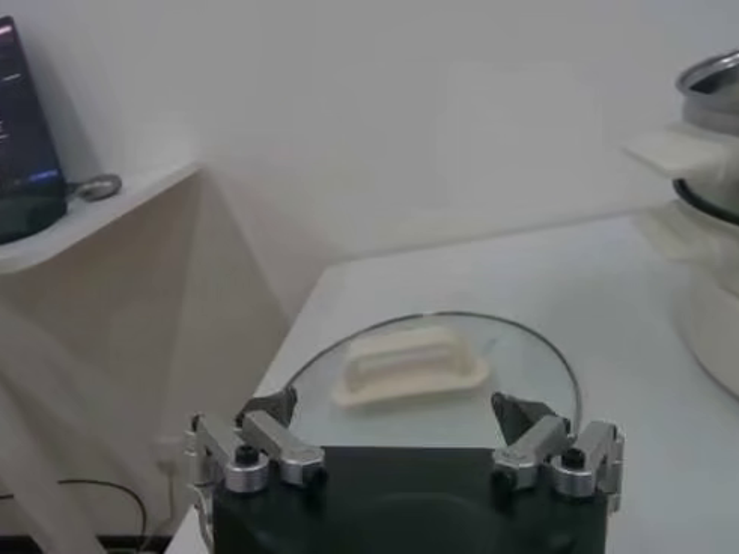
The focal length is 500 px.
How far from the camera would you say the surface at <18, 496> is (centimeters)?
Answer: It's about 103 centimeters away.
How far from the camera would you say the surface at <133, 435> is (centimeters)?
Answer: It's about 108 centimeters away.
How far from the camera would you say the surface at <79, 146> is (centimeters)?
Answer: It's about 80 centimeters away.
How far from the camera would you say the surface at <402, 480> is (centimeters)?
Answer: It's about 15 centimeters away.
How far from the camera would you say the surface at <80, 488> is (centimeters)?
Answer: It's about 120 centimeters away.
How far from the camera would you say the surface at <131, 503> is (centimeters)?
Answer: It's about 119 centimeters away.
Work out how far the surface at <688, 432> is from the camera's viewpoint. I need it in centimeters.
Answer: Looks like 34 centimeters.
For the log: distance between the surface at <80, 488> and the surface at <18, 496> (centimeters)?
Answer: Straight line: 19 centimeters.
